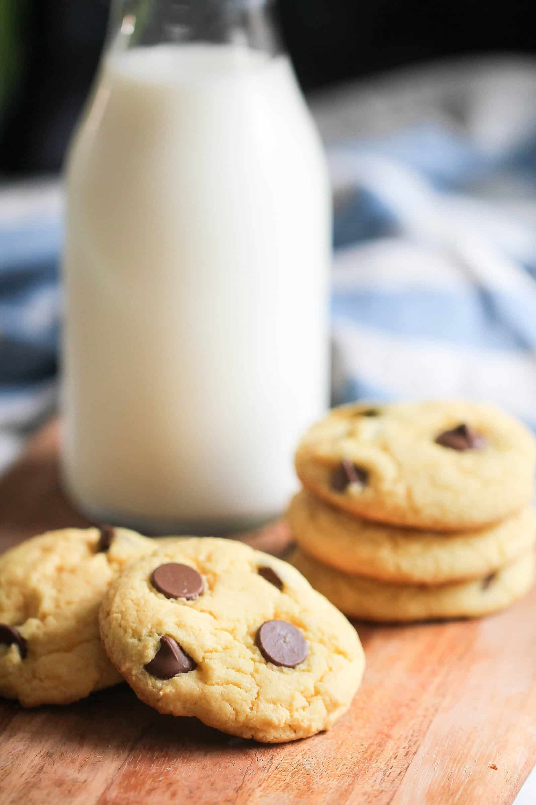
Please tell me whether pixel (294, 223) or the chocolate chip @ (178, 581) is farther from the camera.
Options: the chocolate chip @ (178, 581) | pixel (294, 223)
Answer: pixel (294, 223)
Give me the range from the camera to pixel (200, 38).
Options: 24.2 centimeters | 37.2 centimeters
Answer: 37.2 centimeters
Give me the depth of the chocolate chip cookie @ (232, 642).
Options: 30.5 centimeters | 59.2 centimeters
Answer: 30.5 centimeters
